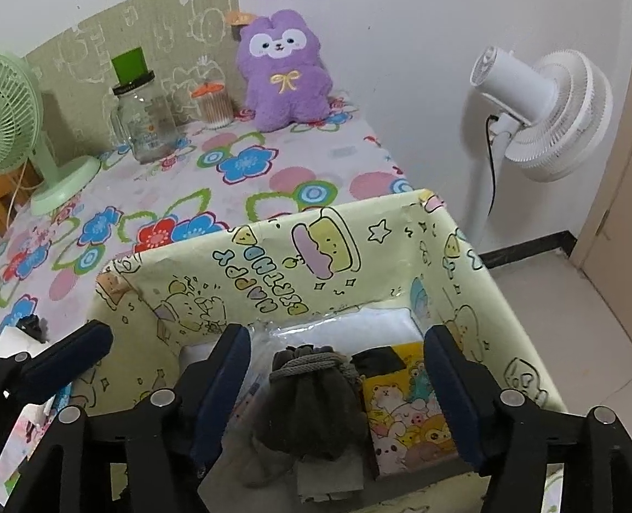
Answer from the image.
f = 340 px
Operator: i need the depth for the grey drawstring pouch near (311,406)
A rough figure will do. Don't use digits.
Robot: six inches
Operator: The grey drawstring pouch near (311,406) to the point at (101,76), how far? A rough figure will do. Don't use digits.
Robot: twenty-seven inches
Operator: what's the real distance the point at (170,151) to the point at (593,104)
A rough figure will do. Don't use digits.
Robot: twenty-eight inches
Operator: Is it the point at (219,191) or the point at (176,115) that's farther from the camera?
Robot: the point at (176,115)
